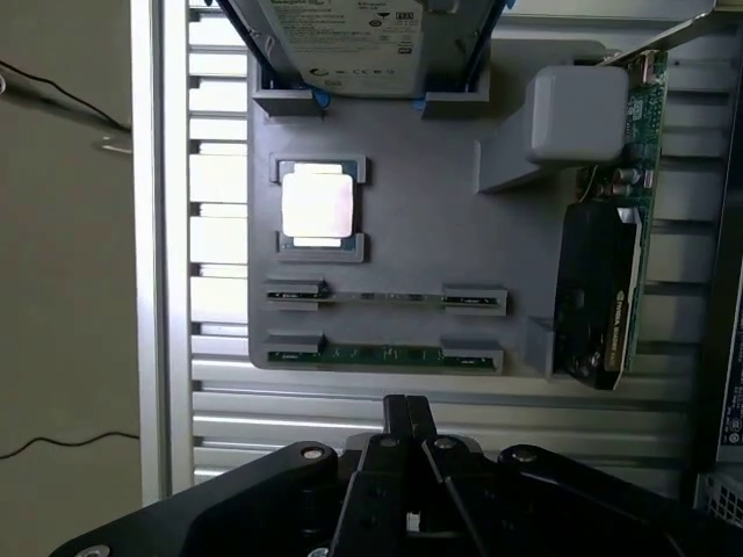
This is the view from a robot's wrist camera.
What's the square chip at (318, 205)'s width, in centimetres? Approximately 4.3 centimetres.
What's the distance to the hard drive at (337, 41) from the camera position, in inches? Maybe 7.8 inches.
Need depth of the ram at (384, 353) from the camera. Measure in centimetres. The ram at (384, 353) sits about 28.6 centimetres away.
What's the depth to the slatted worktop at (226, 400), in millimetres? Looks like 314 millimetres.
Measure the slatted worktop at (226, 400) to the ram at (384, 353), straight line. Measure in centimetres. They're about 11.8 centimetres apart.
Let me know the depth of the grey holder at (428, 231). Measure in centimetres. Roughly 28.6 centimetres from the viewpoint.
